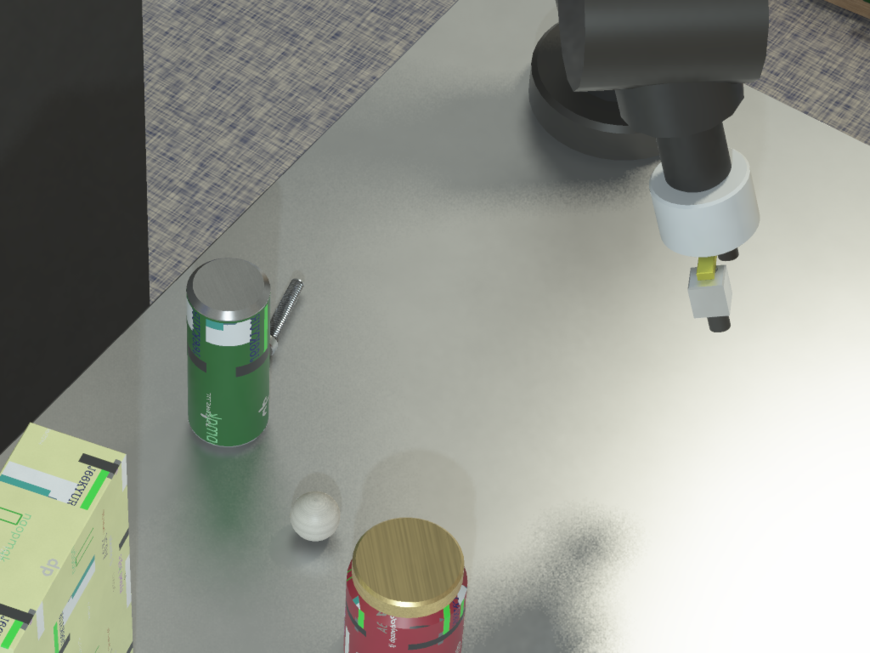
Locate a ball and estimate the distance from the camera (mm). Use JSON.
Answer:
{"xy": [315, 515], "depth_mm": 2110}

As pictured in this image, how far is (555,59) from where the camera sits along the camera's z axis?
238.2cm

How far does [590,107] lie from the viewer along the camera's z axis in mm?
2352

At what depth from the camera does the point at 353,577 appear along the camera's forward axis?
200.5 centimetres

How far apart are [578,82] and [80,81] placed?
3.131 ft

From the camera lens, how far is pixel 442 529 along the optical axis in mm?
2023

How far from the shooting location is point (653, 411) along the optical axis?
2.218 meters

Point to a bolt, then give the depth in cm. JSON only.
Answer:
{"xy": [284, 311], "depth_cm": 224.4}

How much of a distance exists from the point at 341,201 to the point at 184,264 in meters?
0.910

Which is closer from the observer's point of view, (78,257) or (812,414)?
(812,414)

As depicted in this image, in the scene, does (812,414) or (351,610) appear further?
(812,414)

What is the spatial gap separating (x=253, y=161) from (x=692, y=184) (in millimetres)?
1376

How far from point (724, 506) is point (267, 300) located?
0.331m

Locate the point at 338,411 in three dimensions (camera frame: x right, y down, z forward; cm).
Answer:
(-6.4, 5.7, 220.4)

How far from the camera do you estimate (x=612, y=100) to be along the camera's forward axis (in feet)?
7.733

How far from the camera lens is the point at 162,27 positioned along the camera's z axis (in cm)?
343.5

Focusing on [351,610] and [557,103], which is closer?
[351,610]

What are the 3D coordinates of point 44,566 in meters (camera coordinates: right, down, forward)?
(-0.213, 0.131, 1.818)

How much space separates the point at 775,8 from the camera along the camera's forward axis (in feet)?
11.474
